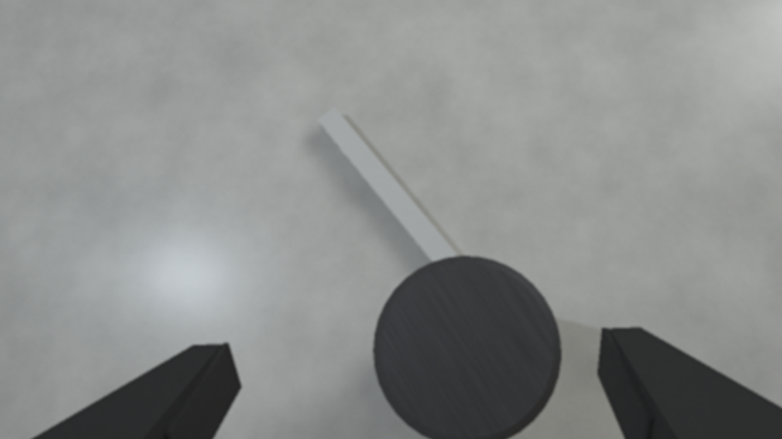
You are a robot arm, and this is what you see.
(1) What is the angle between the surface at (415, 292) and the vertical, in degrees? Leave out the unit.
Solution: 89
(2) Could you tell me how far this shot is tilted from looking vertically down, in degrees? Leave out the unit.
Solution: 19
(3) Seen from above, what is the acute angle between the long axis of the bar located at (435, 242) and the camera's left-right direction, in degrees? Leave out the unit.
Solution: 53
